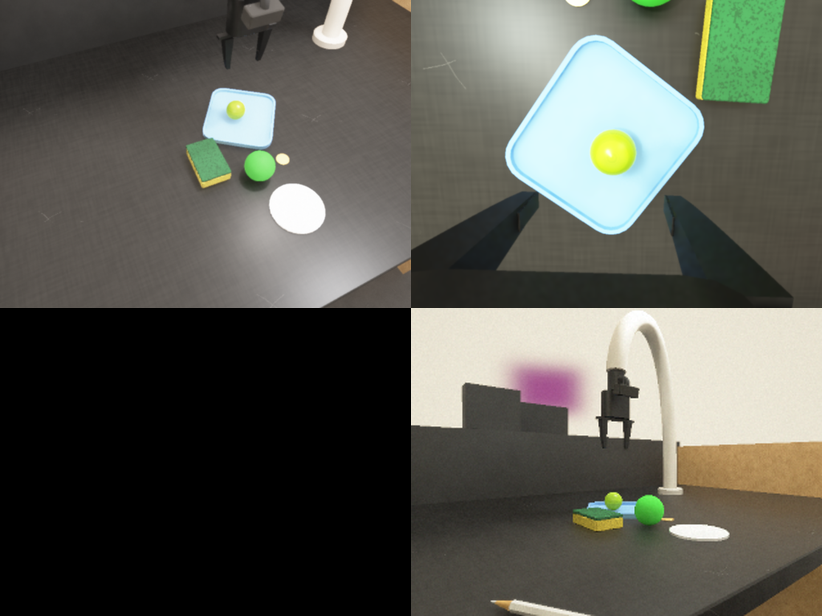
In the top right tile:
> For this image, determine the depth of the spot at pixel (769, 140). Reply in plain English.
The z-distance from the camera to the spot at pixel (769, 140) is 261mm.
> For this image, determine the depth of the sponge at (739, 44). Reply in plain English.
The z-distance from the camera to the sponge at (739, 44) is 217mm.
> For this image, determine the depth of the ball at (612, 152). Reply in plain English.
The z-distance from the camera to the ball at (612, 152) is 222mm.
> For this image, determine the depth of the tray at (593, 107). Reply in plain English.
The z-distance from the camera to the tray at (593, 107) is 256mm.
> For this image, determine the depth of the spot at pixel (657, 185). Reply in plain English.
The z-distance from the camera to the spot at pixel (657, 185) is 265mm.
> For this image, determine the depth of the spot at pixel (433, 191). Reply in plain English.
The z-distance from the camera to the spot at pixel (433, 191) is 284mm.
